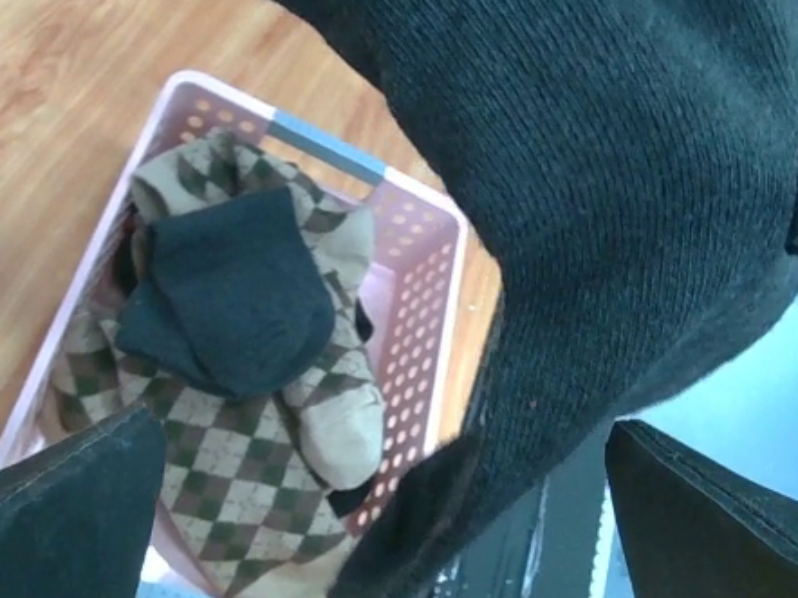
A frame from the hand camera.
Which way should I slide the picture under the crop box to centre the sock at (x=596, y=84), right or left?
Left.
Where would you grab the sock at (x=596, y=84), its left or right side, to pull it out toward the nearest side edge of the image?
Right.
